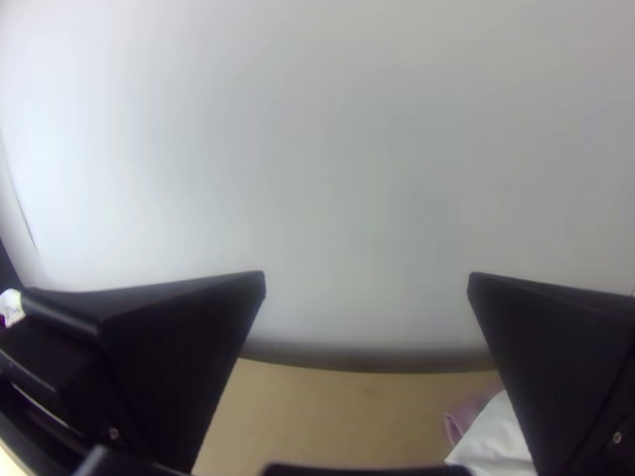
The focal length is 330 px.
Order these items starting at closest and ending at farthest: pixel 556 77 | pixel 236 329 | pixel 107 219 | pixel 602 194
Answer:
pixel 236 329 < pixel 556 77 < pixel 602 194 < pixel 107 219

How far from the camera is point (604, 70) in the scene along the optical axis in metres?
0.303

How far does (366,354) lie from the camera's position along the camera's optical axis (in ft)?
2.248

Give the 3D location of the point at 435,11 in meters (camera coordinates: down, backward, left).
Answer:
(-0.299, -0.336, -0.148)

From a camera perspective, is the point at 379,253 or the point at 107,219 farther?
the point at 107,219

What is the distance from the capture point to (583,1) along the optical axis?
25.8 centimetres

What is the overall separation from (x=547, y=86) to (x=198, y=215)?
630 millimetres

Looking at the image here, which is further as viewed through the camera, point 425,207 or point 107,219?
point 107,219

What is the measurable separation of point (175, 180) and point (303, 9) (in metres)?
0.370

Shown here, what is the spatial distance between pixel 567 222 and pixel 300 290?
1.680 ft

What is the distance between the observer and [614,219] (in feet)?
1.384

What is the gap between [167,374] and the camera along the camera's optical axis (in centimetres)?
6.3

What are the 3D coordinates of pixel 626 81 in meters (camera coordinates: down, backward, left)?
(-0.238, -0.296, -0.487)

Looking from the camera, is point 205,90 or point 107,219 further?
point 107,219

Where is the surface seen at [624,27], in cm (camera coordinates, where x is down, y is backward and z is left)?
(-31.8, -25.1, -46.7)

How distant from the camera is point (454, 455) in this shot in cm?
34.9

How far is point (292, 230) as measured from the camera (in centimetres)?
55.8

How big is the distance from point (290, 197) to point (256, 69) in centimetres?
21.0

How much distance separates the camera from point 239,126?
1.583 ft

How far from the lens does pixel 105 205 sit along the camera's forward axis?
649 millimetres

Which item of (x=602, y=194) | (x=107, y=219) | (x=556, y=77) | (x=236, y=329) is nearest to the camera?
(x=236, y=329)

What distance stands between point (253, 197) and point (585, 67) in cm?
57.9

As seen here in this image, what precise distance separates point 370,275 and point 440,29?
1.370 feet
